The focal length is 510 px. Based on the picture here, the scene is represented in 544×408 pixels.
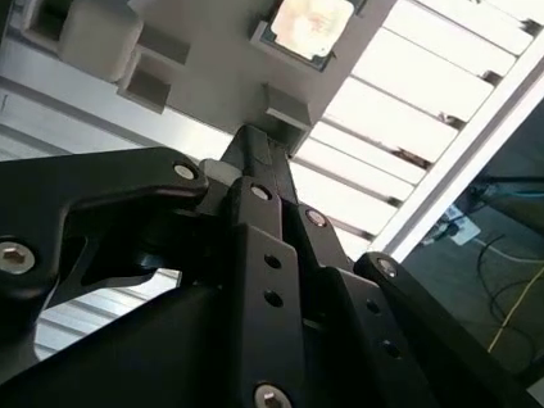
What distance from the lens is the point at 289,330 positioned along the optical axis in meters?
0.079

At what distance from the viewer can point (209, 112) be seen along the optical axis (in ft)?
1.218

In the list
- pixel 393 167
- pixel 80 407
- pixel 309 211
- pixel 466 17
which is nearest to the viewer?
pixel 80 407

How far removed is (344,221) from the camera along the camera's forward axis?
0.441 metres

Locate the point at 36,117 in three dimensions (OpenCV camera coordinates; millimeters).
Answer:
(-181, -66, 371)

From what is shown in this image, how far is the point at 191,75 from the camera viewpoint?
0.354 metres

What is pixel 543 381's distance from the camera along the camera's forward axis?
187.2cm

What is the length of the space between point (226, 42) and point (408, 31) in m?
0.125

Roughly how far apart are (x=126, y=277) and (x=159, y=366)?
0.040m

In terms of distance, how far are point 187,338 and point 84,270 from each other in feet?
0.106

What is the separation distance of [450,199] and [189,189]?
36.4 centimetres

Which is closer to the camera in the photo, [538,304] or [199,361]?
[199,361]

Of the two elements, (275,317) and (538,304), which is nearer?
(275,317)

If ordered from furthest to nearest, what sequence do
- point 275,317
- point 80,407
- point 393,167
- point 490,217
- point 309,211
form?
point 490,217 → point 393,167 → point 309,211 → point 275,317 → point 80,407

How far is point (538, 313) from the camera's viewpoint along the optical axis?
5.649 feet

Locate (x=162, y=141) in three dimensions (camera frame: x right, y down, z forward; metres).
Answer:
(-0.086, -0.049, 0.389)

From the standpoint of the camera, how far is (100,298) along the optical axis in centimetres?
46.7

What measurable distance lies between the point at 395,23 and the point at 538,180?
1.152 meters

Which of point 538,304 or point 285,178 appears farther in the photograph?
point 538,304

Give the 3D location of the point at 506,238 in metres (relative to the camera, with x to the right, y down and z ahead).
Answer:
(0.665, 0.096, 1.522)

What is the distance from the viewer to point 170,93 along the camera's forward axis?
36.1 centimetres

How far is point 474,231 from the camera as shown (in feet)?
4.865

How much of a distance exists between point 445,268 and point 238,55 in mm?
1394
